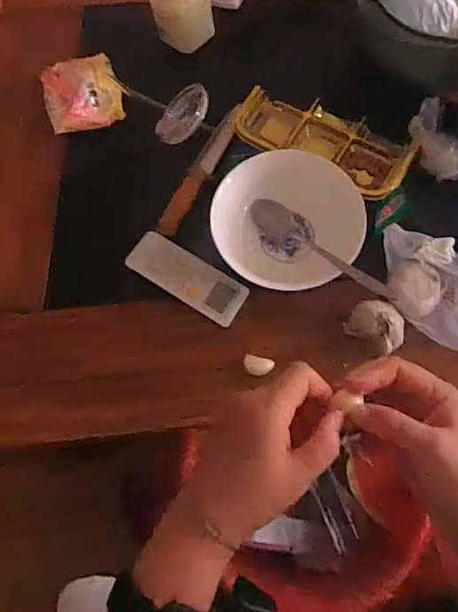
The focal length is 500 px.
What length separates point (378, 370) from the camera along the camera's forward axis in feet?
1.244

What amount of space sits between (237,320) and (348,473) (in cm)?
21.8

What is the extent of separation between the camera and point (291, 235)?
55.2 centimetres

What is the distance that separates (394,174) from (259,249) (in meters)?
0.183

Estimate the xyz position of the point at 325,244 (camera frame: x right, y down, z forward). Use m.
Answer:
(0.111, -0.075, 0.559)

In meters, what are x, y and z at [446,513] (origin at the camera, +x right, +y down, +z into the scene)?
(0.145, 0.128, 0.361)

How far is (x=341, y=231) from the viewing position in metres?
0.550

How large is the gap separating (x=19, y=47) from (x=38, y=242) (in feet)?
1.082

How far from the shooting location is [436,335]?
0.498 m

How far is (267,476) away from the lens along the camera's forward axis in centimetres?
35.3

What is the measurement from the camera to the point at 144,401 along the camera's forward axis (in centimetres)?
59.1

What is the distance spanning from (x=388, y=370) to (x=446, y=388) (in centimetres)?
4.1

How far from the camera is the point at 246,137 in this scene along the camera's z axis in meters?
0.596

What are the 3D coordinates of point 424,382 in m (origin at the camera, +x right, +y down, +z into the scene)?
(0.143, 0.050, 0.373)

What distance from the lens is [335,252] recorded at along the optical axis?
1.832ft

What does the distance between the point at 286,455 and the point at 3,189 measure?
466mm

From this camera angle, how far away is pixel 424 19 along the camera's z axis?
0.488 meters
